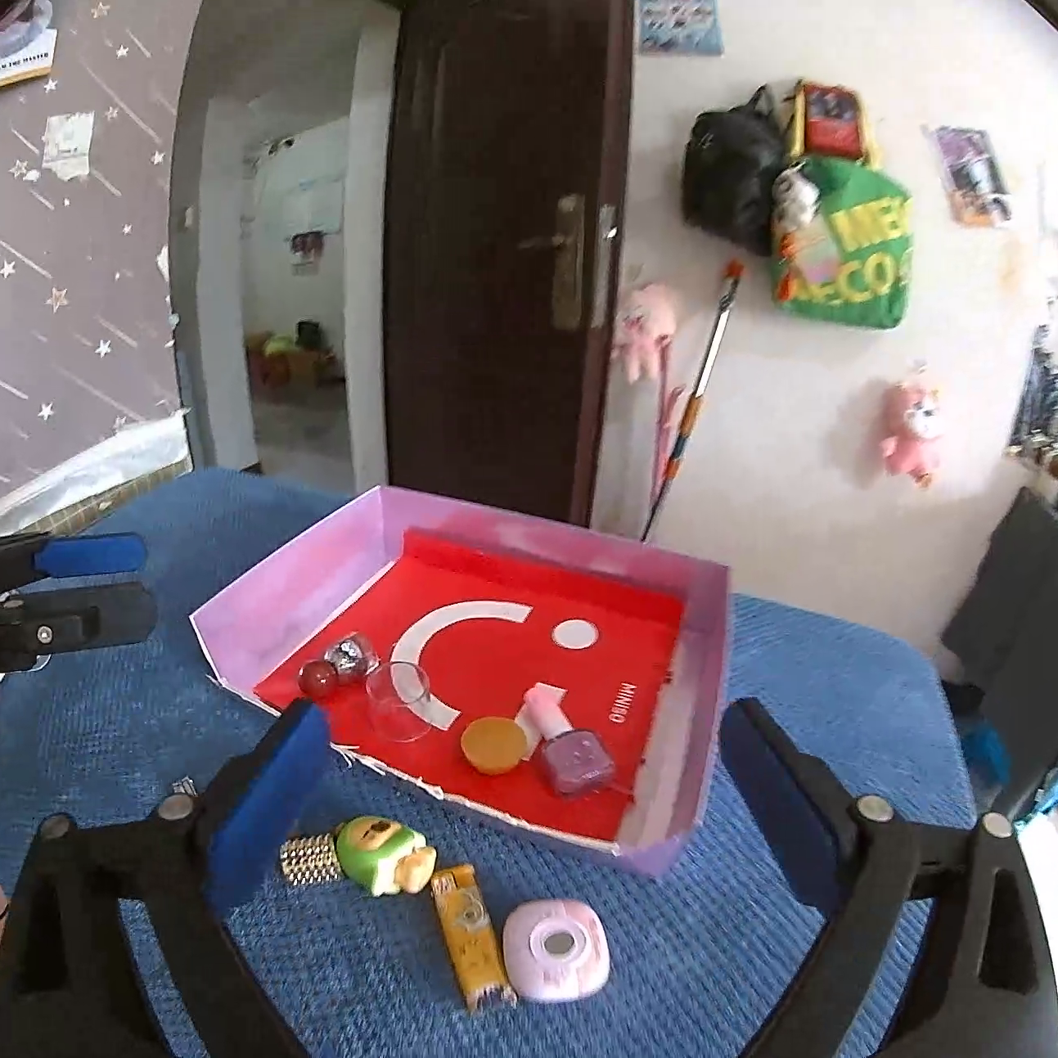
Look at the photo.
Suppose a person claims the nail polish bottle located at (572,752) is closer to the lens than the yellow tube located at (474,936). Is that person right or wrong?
wrong
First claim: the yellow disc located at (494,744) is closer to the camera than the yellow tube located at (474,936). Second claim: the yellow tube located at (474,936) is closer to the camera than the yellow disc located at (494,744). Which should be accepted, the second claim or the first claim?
the second claim
